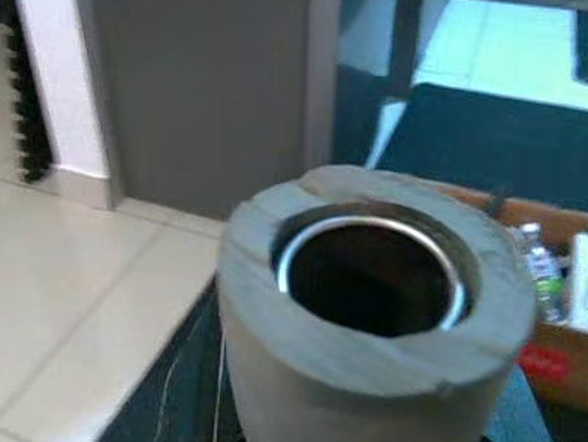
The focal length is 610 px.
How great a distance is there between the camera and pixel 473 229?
0.218ft

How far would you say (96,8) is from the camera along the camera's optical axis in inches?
45.78

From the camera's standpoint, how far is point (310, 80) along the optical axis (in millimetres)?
1099

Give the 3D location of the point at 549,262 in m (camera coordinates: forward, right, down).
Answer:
(1.111, 0.456, 0.072)

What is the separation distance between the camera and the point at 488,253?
0.212 feet

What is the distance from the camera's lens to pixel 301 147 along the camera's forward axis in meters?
1.203

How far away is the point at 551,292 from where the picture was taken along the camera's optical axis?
3.539ft

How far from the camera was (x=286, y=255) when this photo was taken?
64 mm

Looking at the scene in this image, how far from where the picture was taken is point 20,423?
98.8 centimetres

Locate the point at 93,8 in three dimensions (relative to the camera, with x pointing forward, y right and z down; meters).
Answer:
(1.164, -0.399, -0.423)

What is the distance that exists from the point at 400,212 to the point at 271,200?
0.047 feet

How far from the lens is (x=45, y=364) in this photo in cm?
107.2

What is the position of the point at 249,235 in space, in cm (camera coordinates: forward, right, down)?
(6.5, -0.5, 0.1)

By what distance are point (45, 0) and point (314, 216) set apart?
1273 millimetres
